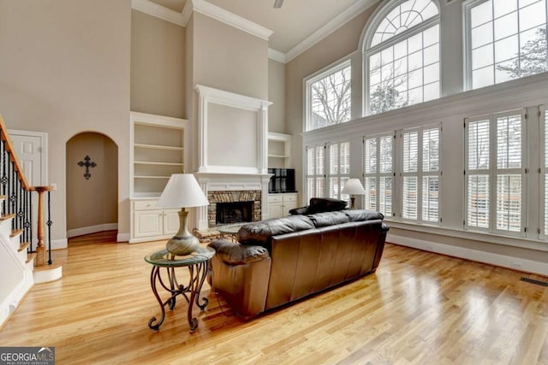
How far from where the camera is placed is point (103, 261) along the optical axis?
153 inches

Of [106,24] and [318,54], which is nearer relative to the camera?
[106,24]

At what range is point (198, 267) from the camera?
216 centimetres

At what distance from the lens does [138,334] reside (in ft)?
6.61

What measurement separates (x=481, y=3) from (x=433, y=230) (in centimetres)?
390

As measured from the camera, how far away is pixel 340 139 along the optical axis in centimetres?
623

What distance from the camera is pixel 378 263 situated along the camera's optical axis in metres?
3.39

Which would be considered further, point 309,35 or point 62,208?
point 309,35

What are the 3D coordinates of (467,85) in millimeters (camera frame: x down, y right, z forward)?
(-1644, 3267, 4113)

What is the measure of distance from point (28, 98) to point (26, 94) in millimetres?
76

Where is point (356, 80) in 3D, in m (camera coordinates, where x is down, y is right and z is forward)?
(-2.47, 2.00, 5.91)

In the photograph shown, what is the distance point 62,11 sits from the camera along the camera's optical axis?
4566mm

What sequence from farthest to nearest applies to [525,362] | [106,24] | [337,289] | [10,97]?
[106,24] > [10,97] > [337,289] > [525,362]

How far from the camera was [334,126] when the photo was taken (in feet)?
20.6

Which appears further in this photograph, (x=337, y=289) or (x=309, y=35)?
(x=309, y=35)

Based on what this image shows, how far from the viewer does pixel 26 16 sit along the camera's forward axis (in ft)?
14.1

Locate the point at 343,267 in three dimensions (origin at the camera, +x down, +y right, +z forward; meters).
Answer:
(1.02, 0.83, 2.90)

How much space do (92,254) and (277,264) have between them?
3785 mm

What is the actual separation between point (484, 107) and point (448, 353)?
3.79m

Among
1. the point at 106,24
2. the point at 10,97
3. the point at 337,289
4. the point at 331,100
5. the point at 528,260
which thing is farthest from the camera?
the point at 331,100

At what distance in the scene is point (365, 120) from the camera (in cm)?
553

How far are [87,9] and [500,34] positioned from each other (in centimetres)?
735

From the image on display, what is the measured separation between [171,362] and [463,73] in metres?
5.56
